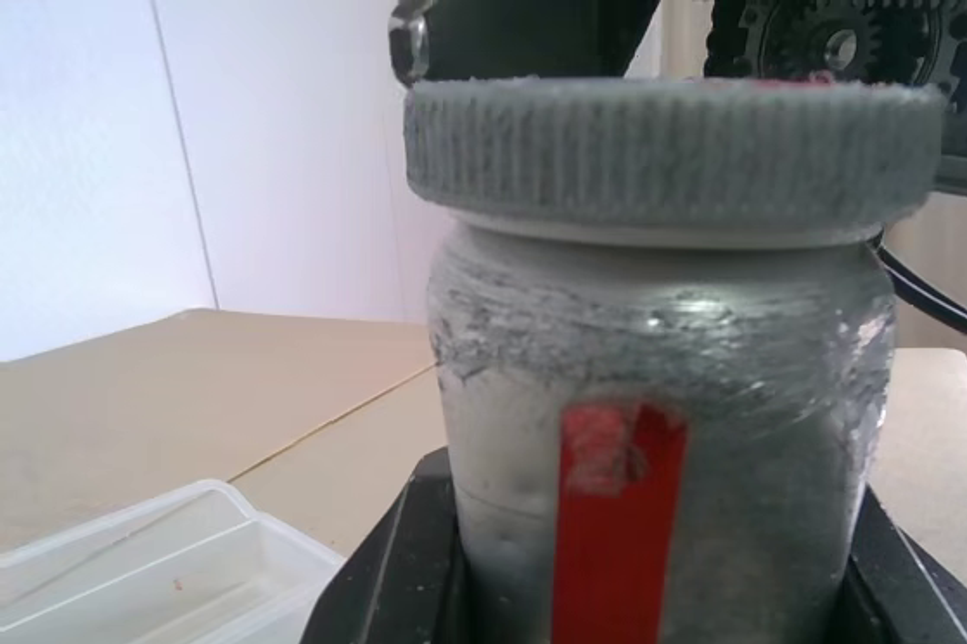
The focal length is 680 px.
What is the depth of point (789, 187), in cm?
5.2
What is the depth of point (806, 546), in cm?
6.0
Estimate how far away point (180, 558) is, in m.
0.27
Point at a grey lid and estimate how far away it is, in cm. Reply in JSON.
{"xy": [808, 180], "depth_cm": 5.2}
